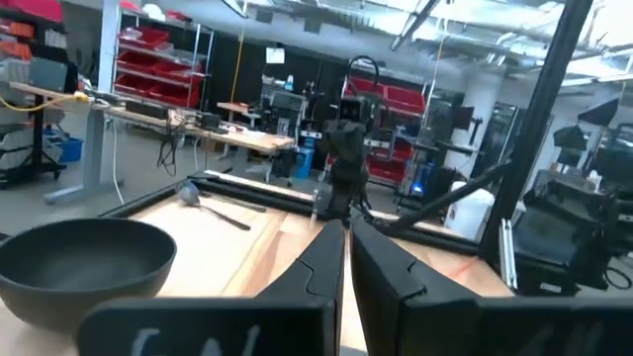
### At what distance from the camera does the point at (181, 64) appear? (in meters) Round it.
4.8 m

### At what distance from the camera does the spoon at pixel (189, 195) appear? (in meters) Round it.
0.7 m

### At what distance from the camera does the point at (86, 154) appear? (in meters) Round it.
2.7 m

